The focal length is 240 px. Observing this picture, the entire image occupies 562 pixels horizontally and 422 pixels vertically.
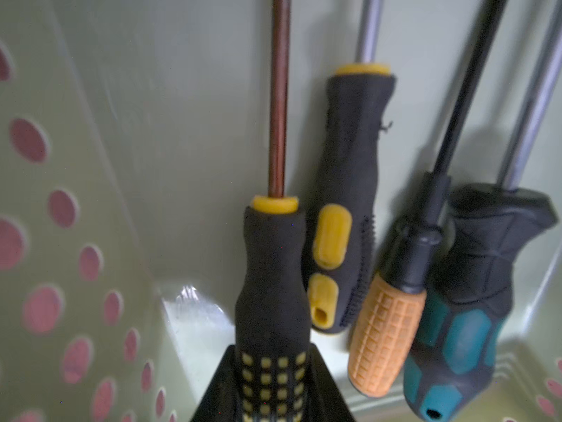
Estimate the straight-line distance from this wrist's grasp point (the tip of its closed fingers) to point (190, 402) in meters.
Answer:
0.063

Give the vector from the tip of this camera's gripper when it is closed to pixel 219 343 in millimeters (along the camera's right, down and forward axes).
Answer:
(-26, 7, 20)

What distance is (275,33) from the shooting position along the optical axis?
2.54 inches

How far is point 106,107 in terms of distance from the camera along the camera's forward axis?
6.8 centimetres

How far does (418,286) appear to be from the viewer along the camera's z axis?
93 millimetres

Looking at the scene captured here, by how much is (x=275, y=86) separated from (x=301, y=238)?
1.64 inches

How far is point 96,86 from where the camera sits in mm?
66

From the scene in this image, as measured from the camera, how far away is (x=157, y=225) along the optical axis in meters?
0.084

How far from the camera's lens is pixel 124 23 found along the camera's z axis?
0.203ft

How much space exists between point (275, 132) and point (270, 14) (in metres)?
0.030

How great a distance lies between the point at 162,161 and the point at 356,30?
0.071 m

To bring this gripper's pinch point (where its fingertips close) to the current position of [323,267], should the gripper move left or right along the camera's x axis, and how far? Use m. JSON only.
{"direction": "right", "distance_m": 0.019}

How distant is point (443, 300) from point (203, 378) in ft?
0.387

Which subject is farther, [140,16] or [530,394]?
[530,394]

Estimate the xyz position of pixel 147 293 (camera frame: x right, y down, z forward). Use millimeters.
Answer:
(-52, 30, 90)

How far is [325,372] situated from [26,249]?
8.1 cm

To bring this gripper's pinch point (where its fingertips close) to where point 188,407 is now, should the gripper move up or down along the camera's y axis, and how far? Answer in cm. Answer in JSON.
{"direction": "down", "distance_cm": 3.9}

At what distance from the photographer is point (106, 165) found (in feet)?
0.239

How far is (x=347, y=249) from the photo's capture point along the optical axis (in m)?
0.080

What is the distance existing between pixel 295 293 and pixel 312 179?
0.125 feet

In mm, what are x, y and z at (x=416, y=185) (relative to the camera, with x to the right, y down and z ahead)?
(53, -9, 95)

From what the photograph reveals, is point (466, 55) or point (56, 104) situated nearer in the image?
point (56, 104)

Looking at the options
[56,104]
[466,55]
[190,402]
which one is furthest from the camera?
[190,402]

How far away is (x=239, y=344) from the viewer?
74 mm

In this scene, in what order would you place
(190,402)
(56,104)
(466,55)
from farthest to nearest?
(190,402) → (466,55) → (56,104)

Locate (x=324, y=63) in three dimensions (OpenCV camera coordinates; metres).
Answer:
(0.013, -0.042, 0.074)
